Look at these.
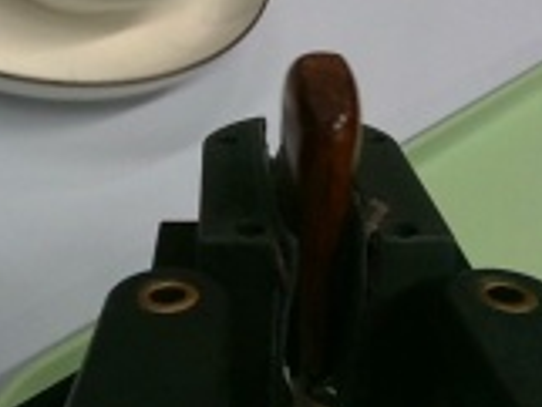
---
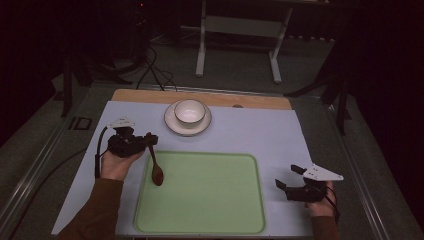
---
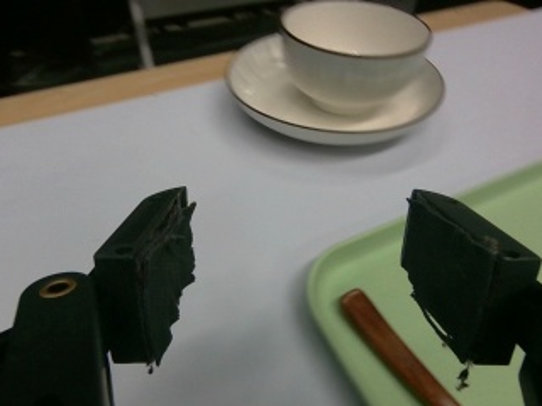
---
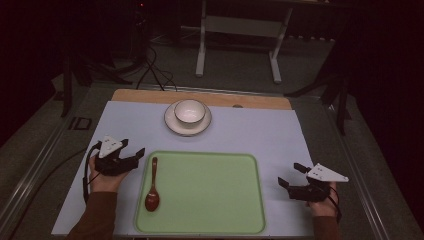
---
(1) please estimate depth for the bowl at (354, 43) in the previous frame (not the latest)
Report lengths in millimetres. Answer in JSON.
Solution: {"answer_mm": 322}
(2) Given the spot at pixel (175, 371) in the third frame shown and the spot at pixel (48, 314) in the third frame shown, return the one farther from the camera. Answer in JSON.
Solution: {"answer": "spot at pixel (175, 371) in the third frame shown"}
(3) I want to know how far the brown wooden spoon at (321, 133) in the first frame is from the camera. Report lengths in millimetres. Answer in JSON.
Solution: {"answer_mm": 82}
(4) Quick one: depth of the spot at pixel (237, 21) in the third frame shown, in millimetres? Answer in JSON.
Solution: {"answer_mm": 2102}
